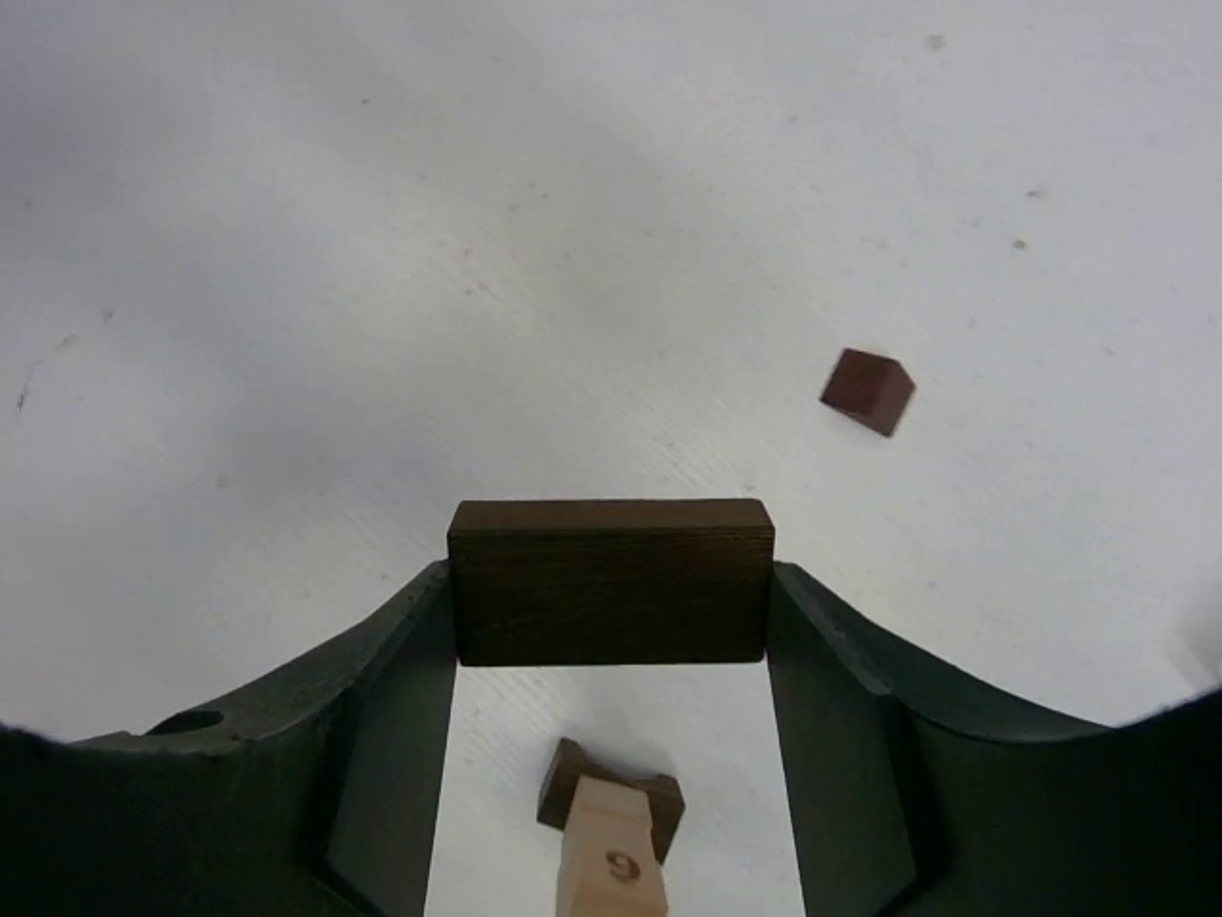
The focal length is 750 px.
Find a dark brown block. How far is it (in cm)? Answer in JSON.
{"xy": [596, 581], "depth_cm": 13.5}
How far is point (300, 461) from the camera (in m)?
0.34
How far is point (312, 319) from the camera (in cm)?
33.7
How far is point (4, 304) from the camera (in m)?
0.33
